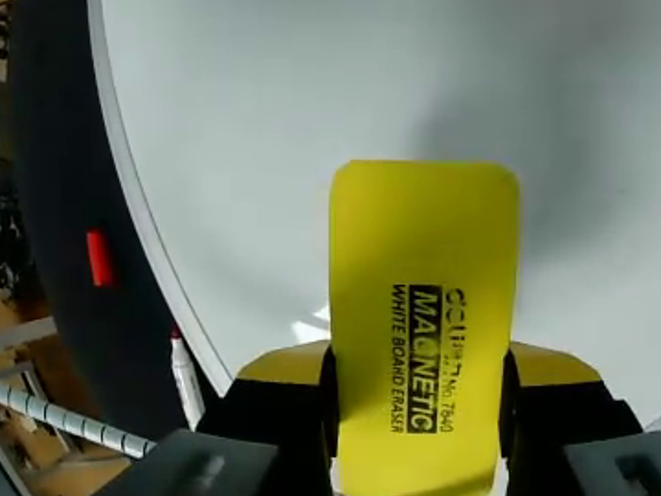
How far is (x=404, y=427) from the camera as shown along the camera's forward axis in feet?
0.316

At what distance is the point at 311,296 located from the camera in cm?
20.5

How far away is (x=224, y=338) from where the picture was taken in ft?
0.740

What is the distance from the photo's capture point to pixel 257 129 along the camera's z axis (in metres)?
0.204

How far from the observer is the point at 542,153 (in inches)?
6.43

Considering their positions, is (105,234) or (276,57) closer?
(276,57)

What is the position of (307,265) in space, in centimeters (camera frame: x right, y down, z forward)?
(-1.2, 0.9, 20.4)

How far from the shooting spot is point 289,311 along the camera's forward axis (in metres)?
0.210

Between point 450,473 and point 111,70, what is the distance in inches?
12.18

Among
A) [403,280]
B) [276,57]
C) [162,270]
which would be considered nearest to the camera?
[403,280]

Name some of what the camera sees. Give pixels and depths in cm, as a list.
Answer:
- yellow eraser (426, 318): 9.1 cm

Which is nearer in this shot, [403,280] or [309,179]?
[403,280]

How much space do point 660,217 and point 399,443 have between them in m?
0.173

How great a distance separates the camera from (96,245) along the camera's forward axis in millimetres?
250

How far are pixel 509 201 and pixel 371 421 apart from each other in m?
0.068

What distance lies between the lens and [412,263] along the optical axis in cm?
9.1

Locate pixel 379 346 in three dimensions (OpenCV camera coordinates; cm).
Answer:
(1.1, 2.5, 9.5)

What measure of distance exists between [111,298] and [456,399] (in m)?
0.263
